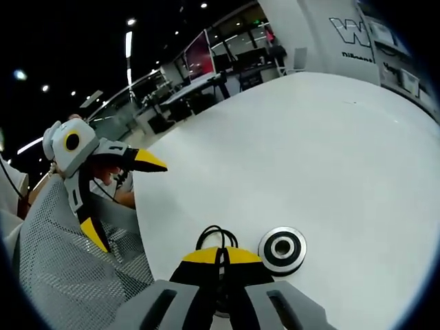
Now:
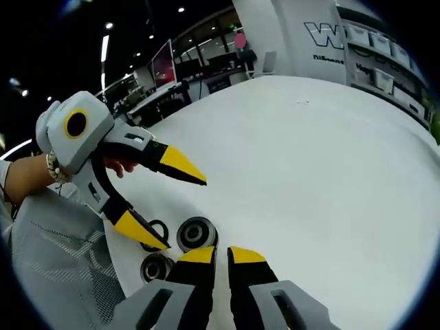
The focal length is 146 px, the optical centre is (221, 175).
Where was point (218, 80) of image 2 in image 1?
[249, 75]
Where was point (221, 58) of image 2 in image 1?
[250, 54]
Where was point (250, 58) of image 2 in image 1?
[280, 54]
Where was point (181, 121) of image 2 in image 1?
[225, 113]
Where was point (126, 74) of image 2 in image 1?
[153, 70]
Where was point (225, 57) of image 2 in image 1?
[254, 52]
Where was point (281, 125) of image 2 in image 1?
[339, 124]
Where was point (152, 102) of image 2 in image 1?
[190, 93]
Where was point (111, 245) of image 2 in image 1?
[151, 254]
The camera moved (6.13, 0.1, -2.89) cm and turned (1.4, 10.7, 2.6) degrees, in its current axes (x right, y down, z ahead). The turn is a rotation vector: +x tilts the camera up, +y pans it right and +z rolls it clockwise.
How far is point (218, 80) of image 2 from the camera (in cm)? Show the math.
Same point in image 1: (249, 75)
Lens distortion: too large to triangulate
Depth by eye ≈ 180.1 cm
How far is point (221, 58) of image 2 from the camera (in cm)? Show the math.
Same point in image 1: (250, 54)
Lens distortion: too large to triangulate
Depth by eye ≈ 221.5 cm
